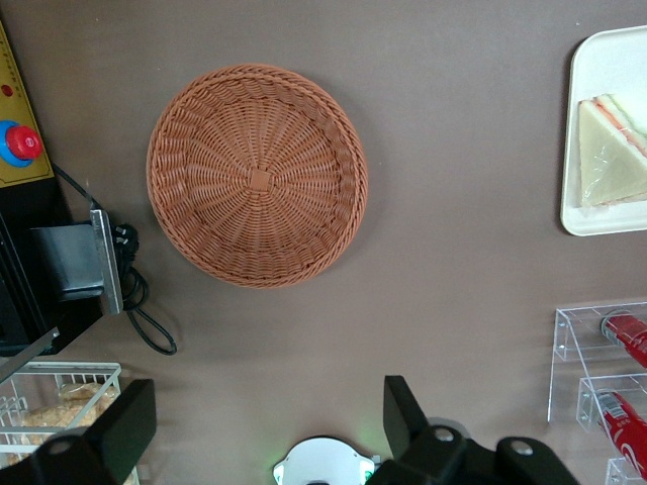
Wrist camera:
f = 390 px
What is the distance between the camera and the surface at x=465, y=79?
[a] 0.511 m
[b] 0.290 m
a
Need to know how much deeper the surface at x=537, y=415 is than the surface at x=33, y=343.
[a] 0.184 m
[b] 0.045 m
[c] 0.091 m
a
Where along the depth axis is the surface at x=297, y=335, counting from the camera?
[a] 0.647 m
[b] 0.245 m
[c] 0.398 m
a
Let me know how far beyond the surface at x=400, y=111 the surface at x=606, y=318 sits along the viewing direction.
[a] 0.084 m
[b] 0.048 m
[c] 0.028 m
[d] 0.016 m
a
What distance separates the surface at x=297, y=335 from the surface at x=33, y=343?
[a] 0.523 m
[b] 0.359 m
b
